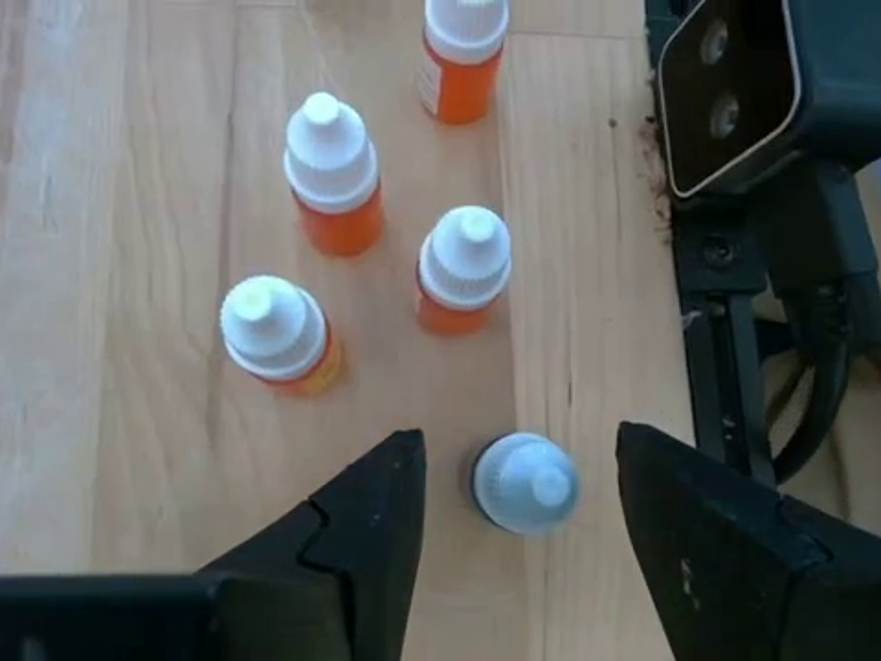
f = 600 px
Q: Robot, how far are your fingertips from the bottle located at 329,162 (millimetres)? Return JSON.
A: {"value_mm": 59}
